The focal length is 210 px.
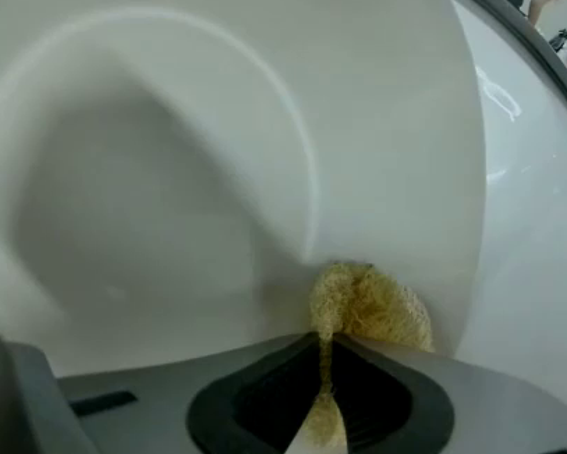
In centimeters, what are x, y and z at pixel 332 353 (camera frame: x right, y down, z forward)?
(2.3, 6.6, 9.7)

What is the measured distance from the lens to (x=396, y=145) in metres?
0.094

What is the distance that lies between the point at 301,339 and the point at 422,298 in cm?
6.9

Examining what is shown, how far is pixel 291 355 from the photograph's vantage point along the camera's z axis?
81mm

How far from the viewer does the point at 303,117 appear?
10.1 cm

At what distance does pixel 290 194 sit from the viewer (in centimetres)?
11.1

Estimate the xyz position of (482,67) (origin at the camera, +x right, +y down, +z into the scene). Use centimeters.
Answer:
(11.5, -10.2, 7.3)

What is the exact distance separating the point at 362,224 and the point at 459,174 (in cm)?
6.0

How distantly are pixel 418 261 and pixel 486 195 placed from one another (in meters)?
0.055

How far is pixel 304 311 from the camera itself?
0.120 m

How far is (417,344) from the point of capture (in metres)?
0.097

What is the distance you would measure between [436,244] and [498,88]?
4.37 inches

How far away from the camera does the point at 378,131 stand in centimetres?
9.5

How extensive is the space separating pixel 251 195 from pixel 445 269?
111mm

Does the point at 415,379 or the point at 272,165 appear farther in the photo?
the point at 272,165

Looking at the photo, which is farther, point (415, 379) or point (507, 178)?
point (507, 178)

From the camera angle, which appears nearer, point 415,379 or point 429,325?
point 415,379

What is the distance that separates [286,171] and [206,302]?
0.269 ft

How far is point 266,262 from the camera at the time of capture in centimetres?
11.5

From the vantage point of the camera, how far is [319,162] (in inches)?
4.18

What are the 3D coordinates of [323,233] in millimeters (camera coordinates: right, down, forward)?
(22, 3, 111)
